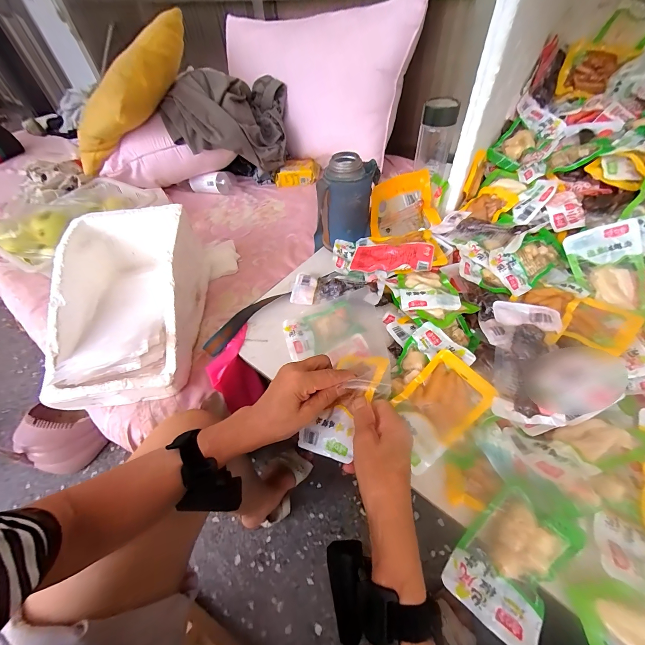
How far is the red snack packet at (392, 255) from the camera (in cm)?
52.0
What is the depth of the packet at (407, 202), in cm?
57.7
